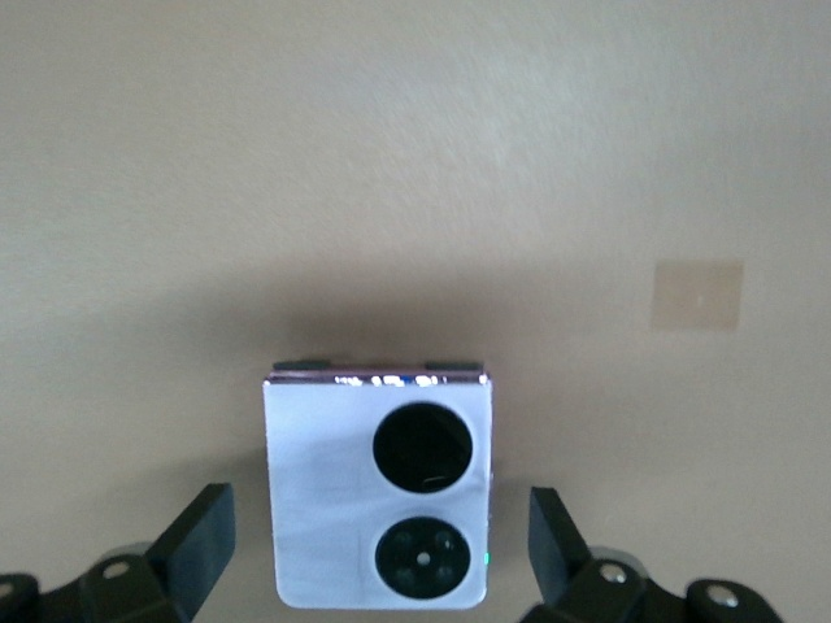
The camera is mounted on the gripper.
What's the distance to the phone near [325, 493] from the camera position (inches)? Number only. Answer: 5.6
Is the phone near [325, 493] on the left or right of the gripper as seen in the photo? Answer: left
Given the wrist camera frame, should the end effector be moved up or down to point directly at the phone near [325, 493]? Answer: up
